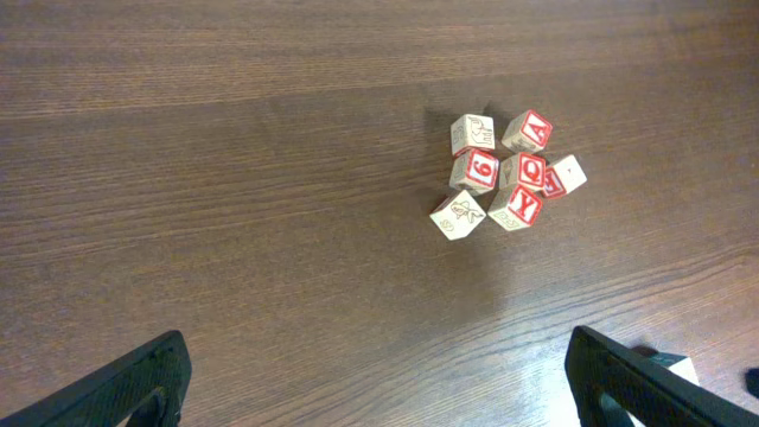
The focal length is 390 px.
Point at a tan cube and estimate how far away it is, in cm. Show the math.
Pixel: (528, 131)
Endpoints: (518, 151), (537, 114)
Span in pixels = sqrt((537 - 518)**2 + (151 - 114)**2) = 42 px
Physical span ~ 3.9 cm
Depth = focal length * physical span / span in pixels = 390 * 3.9 / 42 = 36.2 cm
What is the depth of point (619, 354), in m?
0.08
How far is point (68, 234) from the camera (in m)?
0.27
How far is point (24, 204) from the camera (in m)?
0.26
